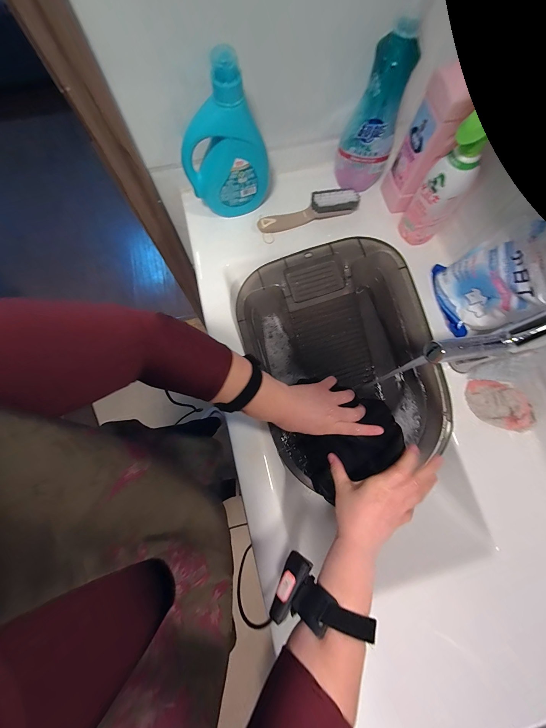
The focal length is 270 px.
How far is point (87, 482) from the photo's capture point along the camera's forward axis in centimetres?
17.3

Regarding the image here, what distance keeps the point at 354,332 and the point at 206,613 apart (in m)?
0.471

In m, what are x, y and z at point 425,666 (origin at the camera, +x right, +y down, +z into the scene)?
(0.259, 0.514, 0.451)

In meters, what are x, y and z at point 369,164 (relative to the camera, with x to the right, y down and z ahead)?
(0.194, -0.401, 0.534)

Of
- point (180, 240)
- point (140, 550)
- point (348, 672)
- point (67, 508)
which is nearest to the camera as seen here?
point (67, 508)

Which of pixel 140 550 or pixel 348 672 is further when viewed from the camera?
pixel 348 672

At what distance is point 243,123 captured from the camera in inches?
16.20

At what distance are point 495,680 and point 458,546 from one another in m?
0.203

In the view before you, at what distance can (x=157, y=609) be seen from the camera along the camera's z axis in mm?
187

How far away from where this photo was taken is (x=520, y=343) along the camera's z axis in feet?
1.194

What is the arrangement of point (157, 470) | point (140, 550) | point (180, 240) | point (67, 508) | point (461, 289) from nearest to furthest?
point (67, 508)
point (140, 550)
point (157, 470)
point (461, 289)
point (180, 240)

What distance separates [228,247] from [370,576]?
59.3 cm

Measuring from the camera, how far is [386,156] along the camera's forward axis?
0.529 m

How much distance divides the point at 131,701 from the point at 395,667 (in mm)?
548

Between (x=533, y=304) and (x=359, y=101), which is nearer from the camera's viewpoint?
(x=533, y=304)

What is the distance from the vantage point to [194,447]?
0.403m

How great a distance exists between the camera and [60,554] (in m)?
0.153

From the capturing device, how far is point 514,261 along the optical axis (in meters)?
0.414

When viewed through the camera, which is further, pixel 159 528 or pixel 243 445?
pixel 243 445

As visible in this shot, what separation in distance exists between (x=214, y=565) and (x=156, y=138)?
67.4 centimetres

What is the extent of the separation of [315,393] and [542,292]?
0.355m

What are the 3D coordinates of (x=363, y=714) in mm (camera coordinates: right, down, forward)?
(142, 552, 418)

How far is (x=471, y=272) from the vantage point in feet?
1.509
